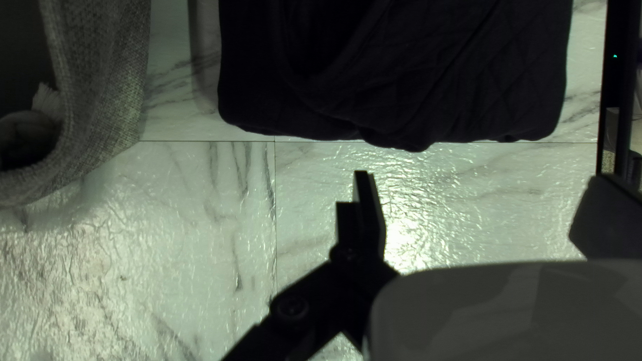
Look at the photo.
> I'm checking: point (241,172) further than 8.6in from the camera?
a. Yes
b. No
a
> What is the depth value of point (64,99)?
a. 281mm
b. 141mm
b
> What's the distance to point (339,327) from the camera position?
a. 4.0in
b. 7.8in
a
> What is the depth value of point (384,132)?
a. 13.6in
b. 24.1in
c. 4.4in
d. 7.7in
d
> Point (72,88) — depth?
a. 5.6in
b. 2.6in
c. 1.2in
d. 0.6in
a
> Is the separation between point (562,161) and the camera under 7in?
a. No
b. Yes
a
